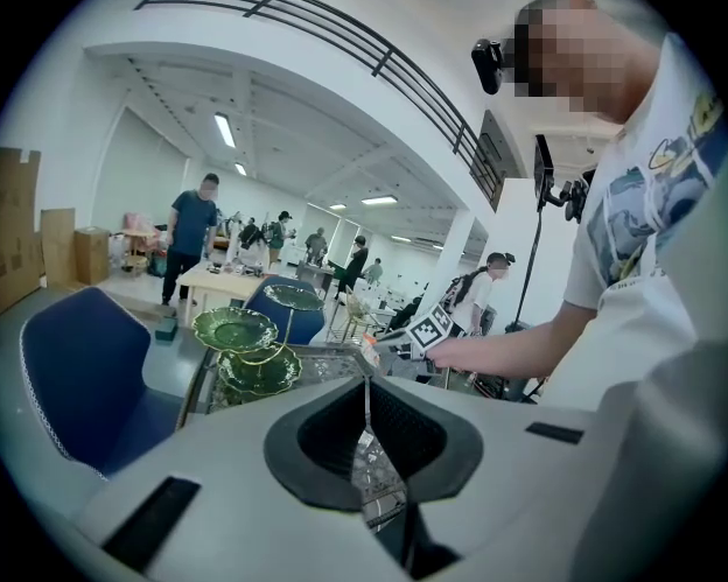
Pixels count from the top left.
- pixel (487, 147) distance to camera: 3.8 meters
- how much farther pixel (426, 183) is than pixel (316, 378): 2.1 meters
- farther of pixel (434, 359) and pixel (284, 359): Pixel (284, 359)
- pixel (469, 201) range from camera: 2.3 meters
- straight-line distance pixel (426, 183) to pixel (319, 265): 2.8 meters
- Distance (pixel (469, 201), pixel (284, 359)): 3.0 meters
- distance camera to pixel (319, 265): 4.0 meters
